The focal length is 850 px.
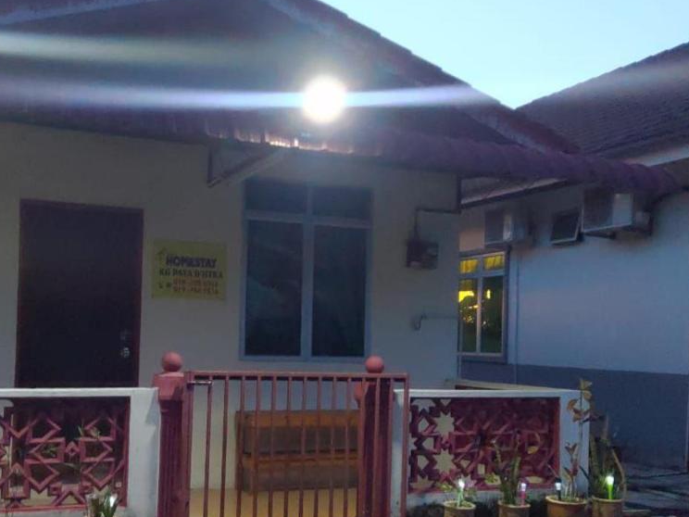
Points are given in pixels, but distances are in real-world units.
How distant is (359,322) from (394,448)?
223cm

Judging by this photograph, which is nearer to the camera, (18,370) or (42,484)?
(42,484)

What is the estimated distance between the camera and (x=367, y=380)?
5.99 metres

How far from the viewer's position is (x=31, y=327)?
664cm

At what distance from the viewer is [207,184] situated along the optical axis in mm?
7379

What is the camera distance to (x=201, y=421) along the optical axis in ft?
23.8

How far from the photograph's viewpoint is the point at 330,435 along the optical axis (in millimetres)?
6006

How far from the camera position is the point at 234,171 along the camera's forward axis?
23.2 ft

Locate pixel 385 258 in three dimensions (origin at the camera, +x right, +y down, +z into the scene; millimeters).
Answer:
(386, -2, 8195)

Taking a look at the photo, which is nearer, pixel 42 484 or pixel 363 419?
pixel 42 484

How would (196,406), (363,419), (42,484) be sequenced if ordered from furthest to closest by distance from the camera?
(196,406)
(363,419)
(42,484)

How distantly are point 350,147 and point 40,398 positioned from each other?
115 inches

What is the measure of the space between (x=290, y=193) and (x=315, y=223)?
0.37m

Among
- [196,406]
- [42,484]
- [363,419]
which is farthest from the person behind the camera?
[196,406]

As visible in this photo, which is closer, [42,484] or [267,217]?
[42,484]

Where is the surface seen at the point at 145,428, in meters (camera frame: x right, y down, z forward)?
(-1.26, 1.08, 5.29)

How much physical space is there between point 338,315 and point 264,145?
2.36 m

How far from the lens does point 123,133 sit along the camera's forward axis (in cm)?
596

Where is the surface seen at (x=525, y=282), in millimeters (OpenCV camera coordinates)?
(2652, 356, 12837)

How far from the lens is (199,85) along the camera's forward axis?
722 centimetres

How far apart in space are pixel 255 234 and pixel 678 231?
17.3 ft

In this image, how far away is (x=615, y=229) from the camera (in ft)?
34.4

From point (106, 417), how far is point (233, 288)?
237 cm
